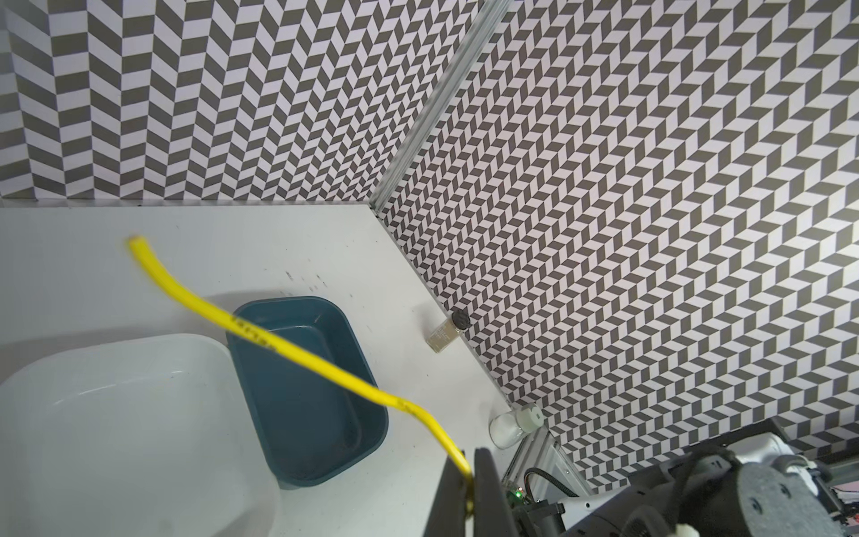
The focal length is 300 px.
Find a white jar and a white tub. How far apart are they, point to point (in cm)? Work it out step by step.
White jar: at (513, 425), depth ≈ 66.0 cm
White tub: at (116, 419), depth ≈ 33.3 cm
Offset across the image ≈ 51.4 cm
Depth offset = 66.0 - 33.3 = 32.7 cm
Distance = sqrt(offset across the image^2 + depth offset^2) = sqrt(51.4^2 + 32.7^2) = 60.9 cm
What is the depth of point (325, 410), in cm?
47.9
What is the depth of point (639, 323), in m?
0.626
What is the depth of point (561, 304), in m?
0.699
